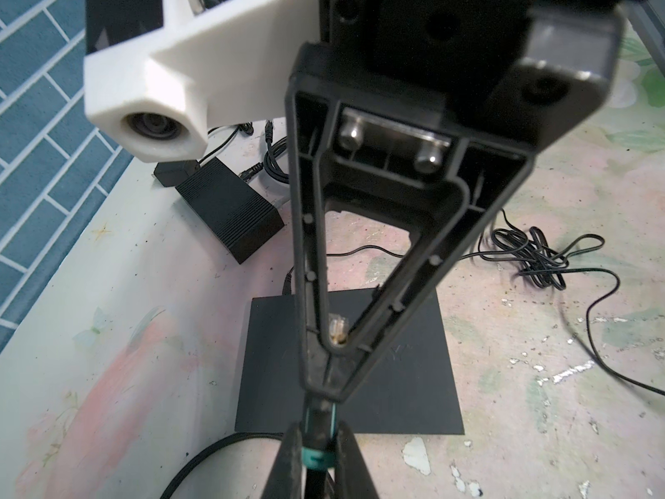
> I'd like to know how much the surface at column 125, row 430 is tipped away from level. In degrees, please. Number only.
0
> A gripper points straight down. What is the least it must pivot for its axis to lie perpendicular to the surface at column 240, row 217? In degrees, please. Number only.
1
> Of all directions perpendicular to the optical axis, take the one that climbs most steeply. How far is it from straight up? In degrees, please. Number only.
54
